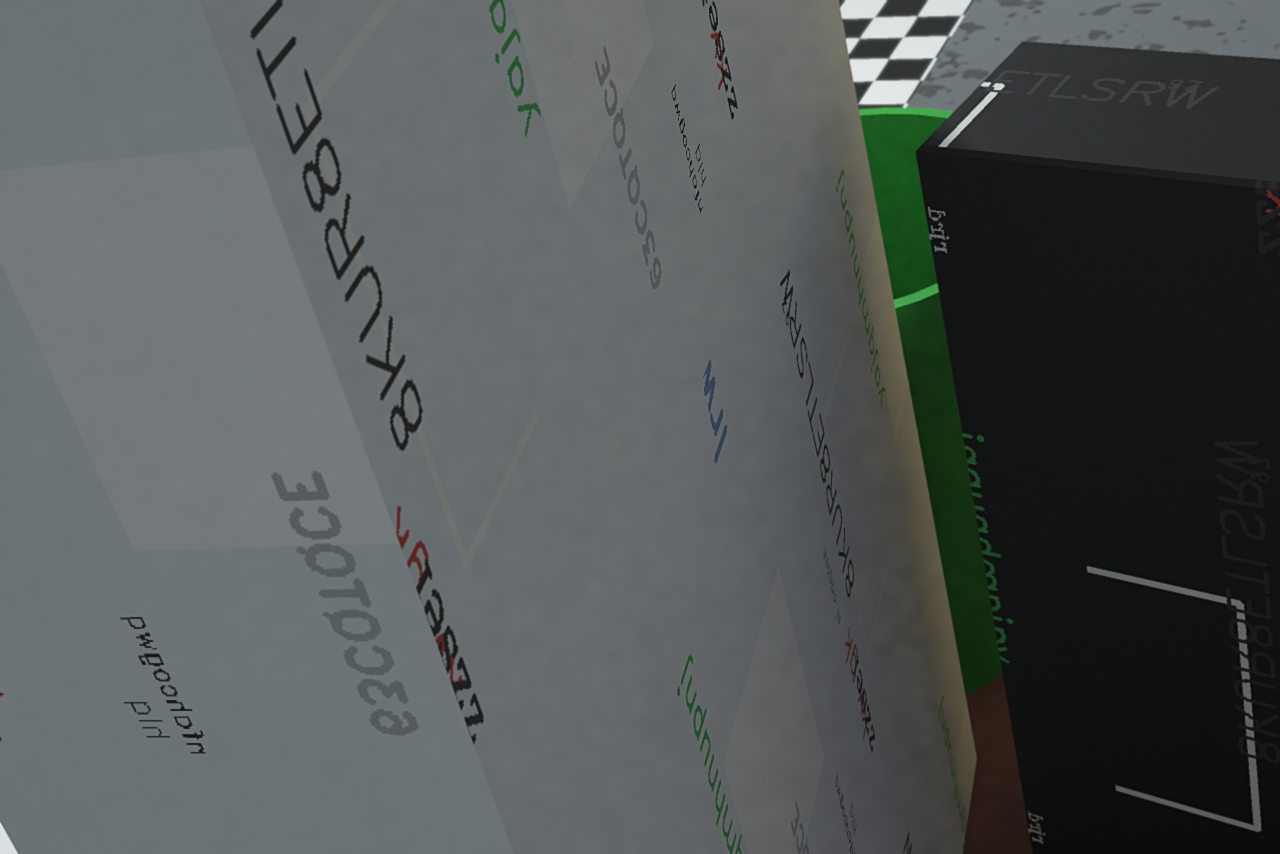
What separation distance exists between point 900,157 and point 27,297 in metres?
0.32

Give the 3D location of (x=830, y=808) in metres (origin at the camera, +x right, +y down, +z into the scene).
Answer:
(0.029, 0.059, 0.316)

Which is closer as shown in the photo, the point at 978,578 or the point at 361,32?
the point at 361,32

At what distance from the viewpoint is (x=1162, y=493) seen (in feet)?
1.07

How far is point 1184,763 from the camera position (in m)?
0.36

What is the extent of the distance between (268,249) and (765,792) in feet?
0.48

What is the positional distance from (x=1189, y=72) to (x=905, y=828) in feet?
0.47

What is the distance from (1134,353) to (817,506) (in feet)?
0.18

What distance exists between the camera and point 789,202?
1.011 feet

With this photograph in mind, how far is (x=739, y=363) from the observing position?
278mm

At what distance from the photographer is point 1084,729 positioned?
14.54 inches

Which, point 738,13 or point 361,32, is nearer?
point 361,32

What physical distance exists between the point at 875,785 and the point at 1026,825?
0.09m

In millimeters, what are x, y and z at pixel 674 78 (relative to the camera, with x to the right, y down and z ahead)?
(4, -43, 255)

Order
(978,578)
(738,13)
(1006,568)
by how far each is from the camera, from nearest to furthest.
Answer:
(738,13) < (1006,568) < (978,578)

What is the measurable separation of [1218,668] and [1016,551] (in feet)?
0.13

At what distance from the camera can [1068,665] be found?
362mm

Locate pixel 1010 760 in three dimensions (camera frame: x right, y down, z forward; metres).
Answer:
(0.080, 0.072, 0.444)

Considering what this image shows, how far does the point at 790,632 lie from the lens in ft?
0.98

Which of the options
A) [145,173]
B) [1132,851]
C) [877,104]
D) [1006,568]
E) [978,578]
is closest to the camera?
[145,173]

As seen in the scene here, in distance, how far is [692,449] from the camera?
25.6 centimetres

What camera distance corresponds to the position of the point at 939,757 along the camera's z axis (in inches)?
15.90

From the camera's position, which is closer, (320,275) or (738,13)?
(320,275)
